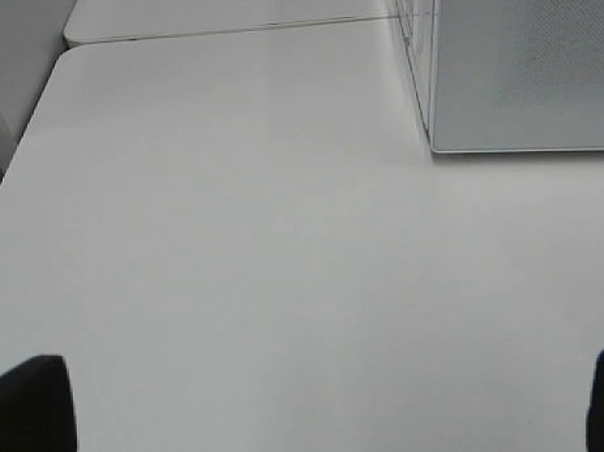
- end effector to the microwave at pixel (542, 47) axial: 362 mm
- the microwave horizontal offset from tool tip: right by 150 mm
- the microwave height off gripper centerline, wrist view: up by 32 mm
